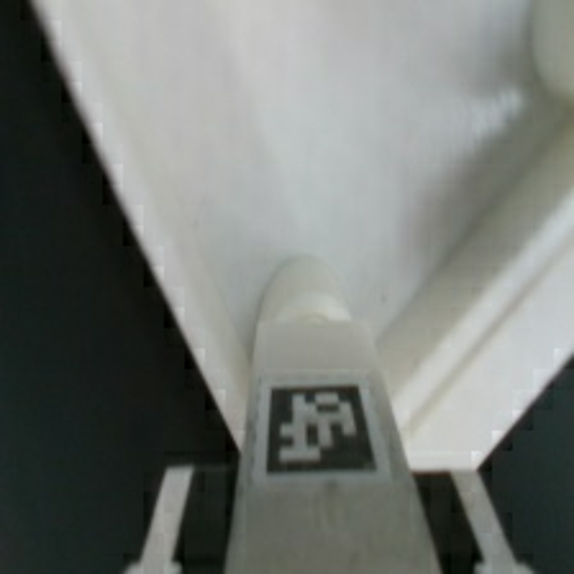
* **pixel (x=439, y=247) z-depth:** 149 mm
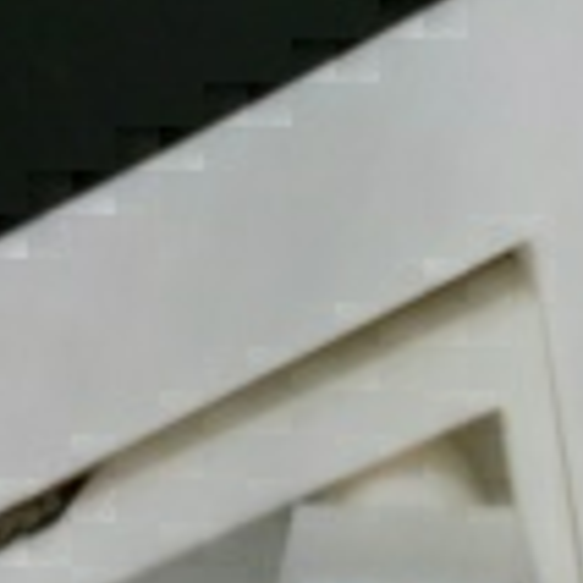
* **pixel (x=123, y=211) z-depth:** 120 mm
